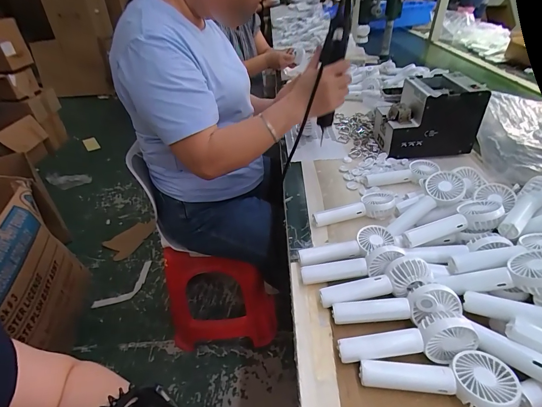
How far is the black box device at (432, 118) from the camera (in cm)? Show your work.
Edge pixels: (374, 115), (484, 115)
True size ≈ 24.8 cm
Apparent size = 484 - 374 = 110 px
Focal length ≈ 310 px
Depth = focal length · true size / apparent size = 310 · 24.8 / 110 = 69.9 cm
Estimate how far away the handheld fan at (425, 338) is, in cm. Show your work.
Edge pixels: (337, 341), (479, 343)
True size ≈ 15.3 cm
Apparent size = √((479 - 337)² + (343 - 341)²) = 142 px
Depth = focal length · true size / apparent size = 310 · 15.3 / 142 = 33.4 cm
